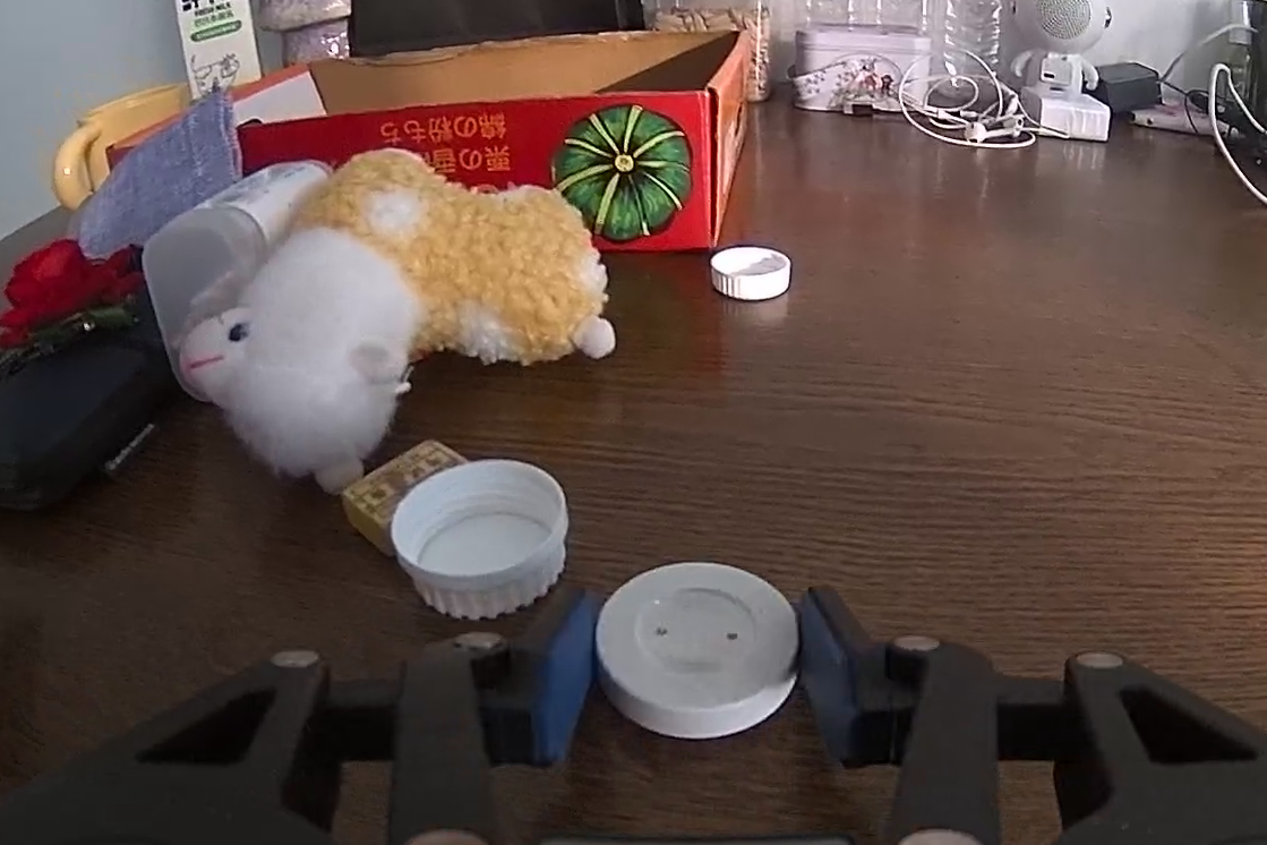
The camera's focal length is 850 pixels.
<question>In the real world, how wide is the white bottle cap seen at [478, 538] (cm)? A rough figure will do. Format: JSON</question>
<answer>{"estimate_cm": 4}</answer>
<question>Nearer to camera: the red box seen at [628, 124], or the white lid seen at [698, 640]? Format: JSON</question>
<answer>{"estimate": "white lid"}</answer>
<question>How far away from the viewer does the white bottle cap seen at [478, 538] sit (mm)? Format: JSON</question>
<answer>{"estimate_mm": 185}</answer>
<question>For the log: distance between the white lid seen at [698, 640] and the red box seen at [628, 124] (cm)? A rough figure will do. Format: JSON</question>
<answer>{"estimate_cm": 24}</answer>
